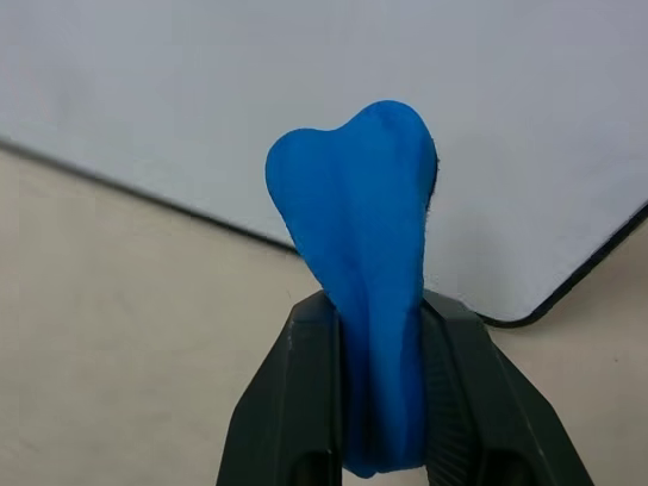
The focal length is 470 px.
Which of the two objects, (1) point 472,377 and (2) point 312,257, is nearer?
(1) point 472,377

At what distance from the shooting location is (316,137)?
96mm

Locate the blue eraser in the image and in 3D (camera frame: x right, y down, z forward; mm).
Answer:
(365, 267), at (7, 4, 81)

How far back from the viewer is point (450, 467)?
2.56 inches

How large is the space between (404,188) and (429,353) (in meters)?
0.03

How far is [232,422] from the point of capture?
0.06 metres

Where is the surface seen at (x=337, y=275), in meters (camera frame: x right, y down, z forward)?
(0.002, 0.006, 0.082)

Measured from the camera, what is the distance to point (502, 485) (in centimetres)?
6.1

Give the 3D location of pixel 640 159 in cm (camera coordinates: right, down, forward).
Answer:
(7.2, -1.9, 10.7)

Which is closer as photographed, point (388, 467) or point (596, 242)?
point (388, 467)

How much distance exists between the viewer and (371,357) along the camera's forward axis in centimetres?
7.7

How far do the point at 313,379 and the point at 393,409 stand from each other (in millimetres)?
18

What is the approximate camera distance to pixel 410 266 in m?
0.08

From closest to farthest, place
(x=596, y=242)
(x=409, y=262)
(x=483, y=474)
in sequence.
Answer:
1. (x=483, y=474)
2. (x=409, y=262)
3. (x=596, y=242)

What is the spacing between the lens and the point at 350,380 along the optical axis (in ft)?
0.25

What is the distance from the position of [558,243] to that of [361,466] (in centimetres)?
8.3

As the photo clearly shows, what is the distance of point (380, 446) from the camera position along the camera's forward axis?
2.96 inches
